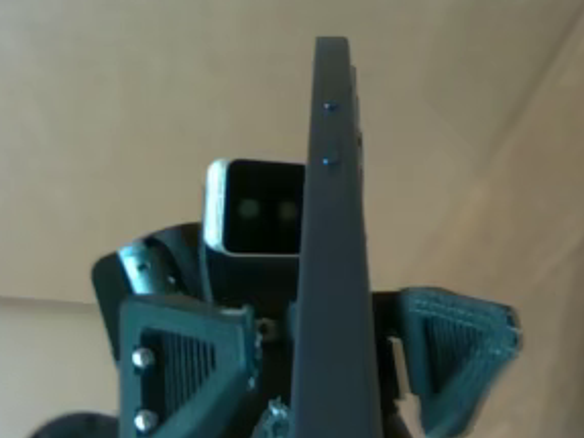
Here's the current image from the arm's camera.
Give me the range from the camera to the spot at [222, 349]. In millimetres, please.
Approximately 195mm.
Which one is closer up, the spot at [428, 284] or the spot at [13, 80]?
The spot at [13, 80] is nearer.
Any idea how far the spot at [222, 349] is from the spot at [53, 137]? In millimetres, please.
533mm
Between the spot at [235, 384] and the spot at [153, 135], which is further from where the shot was taken?
The spot at [153, 135] is more distant.
How far off is the spot at [235, 384] from the spot at [428, 284]? In millimetres, please.
approx 657mm
How much distance separates the camera from the spot at [53, 137]? In millimetres, please.
About 670mm.
Compute the depth of the spot at [241, 127] in camera coordinates. In millimetres, please.
Around 649mm.
